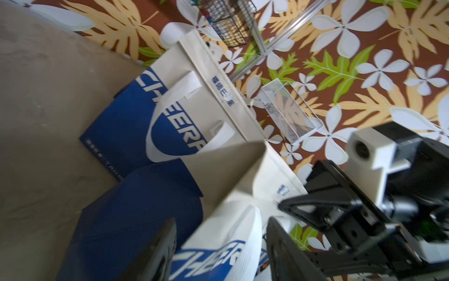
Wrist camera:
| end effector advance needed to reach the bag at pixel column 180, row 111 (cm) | 19.1 |
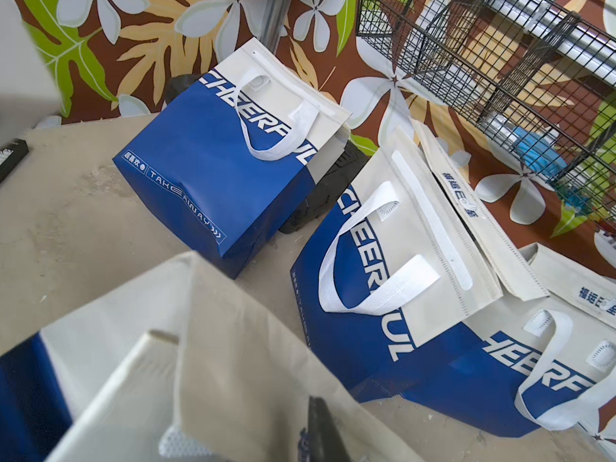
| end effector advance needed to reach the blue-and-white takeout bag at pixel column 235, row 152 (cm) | 34.5 |
